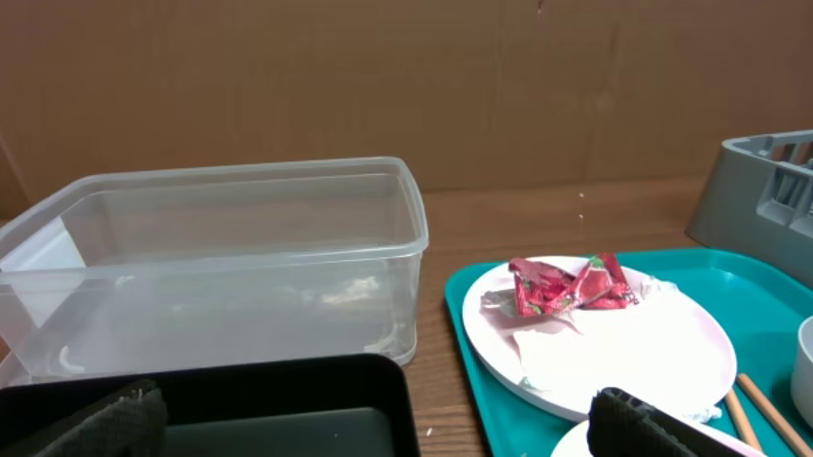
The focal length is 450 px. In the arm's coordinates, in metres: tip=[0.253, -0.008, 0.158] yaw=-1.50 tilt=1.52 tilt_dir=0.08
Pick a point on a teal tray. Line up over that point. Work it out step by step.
Teal tray: at (756, 300)
Spot straight below the gripper: below the picture
Gap right in the picture ~ 0.323 m
Gap up in the picture ~ 0.248 m
Picture right, in the arm's axes = (cos(yaw), sin(yaw)) = (cos(-1.50), sin(-1.50)) = (0.071, -0.997)
Picture up, in the arm's axes = (-sin(yaw), cos(yaw)) = (0.997, 0.071)
Move = gap right * picture right + gap up * picture up = 0.323 * (0.071, -0.997) + 0.248 * (0.997, 0.071) = (0.270, -0.304) m
Goal = tip + move = (0.253, -0.008) + (0.270, -0.304) = (0.523, -0.312) m
Distance to move = sqrt(0.270**2 + (-0.304)**2) = 0.407 m
Lined up before the move (within 0.02 m)? 0.407 >= 0.02, so no
